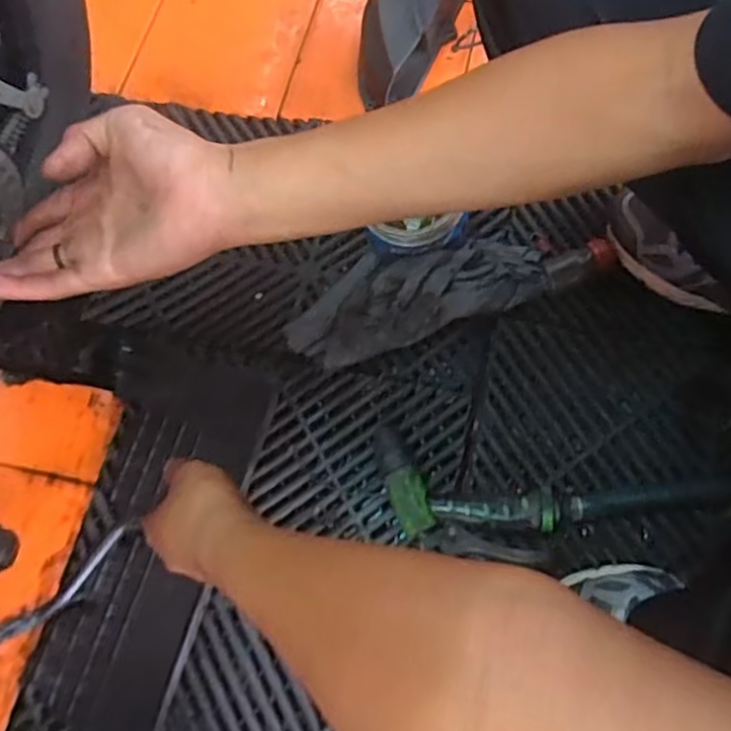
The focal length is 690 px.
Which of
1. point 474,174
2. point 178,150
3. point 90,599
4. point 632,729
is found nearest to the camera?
point 632,729

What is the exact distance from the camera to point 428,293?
0.627 metres

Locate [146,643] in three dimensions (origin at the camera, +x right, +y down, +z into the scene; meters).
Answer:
(-0.168, 0.210, 0.644)

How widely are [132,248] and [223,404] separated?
12.19 inches

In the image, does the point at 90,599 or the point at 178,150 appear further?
the point at 90,599

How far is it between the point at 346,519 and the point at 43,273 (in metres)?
0.343

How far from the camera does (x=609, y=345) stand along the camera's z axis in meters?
0.631

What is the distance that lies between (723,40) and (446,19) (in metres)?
0.522

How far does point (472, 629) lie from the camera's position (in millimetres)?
261

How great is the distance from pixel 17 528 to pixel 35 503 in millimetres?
23

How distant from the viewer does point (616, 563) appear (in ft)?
1.922

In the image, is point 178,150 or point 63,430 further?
point 63,430

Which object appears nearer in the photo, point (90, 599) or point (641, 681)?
point (641, 681)

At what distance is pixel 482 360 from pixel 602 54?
379mm

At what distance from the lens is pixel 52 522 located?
68.7 cm

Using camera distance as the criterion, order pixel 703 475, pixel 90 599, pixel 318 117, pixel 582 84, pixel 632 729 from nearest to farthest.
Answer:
pixel 632 729 < pixel 582 84 < pixel 703 475 < pixel 90 599 < pixel 318 117

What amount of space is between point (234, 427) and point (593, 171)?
446 millimetres

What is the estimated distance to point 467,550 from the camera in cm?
58.1

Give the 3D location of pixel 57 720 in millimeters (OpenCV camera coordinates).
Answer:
(-229, 259, 642)

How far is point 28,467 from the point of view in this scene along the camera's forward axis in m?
0.702

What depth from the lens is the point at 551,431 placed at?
62.6 cm

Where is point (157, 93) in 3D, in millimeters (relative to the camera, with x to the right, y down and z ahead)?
(-235, -314, 774)

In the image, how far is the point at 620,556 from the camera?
589 millimetres
